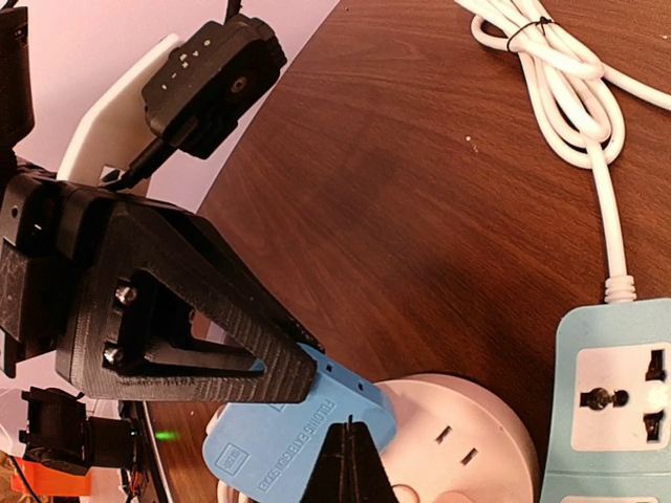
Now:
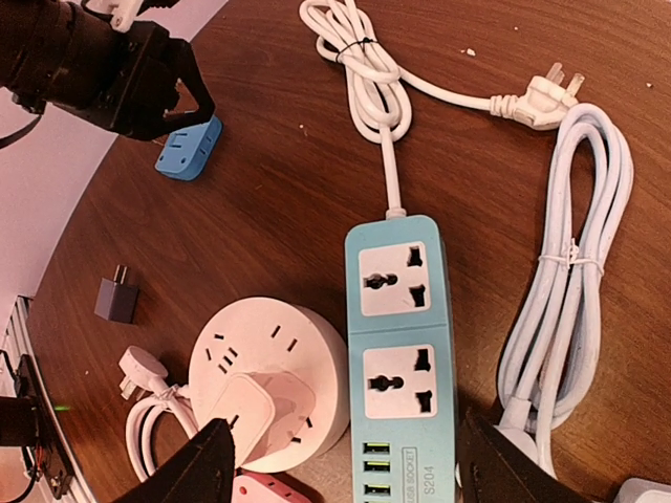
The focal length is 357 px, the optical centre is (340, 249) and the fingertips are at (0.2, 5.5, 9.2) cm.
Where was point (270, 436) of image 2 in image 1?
out of view
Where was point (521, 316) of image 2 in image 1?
out of view
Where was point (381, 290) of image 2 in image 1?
[602, 414]
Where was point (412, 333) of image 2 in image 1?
[637, 481]
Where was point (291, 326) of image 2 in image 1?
[470, 431]
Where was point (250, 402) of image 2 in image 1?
out of view
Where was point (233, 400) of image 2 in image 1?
out of view
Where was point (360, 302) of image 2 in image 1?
[570, 428]
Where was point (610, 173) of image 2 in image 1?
out of view
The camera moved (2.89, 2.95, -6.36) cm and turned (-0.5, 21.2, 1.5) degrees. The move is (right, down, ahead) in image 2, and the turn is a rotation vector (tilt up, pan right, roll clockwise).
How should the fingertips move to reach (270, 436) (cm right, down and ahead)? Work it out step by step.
Match in image 1: out of view, so can't triangulate
Estimated depth ≈ 13.7 cm
Right of the camera ≈ -3.0 cm
Down from the camera ≈ 8.1 cm
Offset = (right, down, depth) − fingertips = (-3.0, 8.1, 13.7) − (0.2, 5.5, 9.2) = (-3.2, 2.6, 4.5) cm
Between the fingers? no
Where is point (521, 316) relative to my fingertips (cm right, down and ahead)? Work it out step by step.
Match in image 1: out of view, so can't triangulate
Estimated depth ≈ 16.1 cm
Right of the camera ≈ 9.1 cm
Down from the camera ≈ 3.4 cm
Offset = (right, down, depth) − fingertips = (9.1, 3.4, 16.1) − (0.2, 5.5, 9.2) = (8.9, -2.1, 6.9) cm
Between the fingers? no
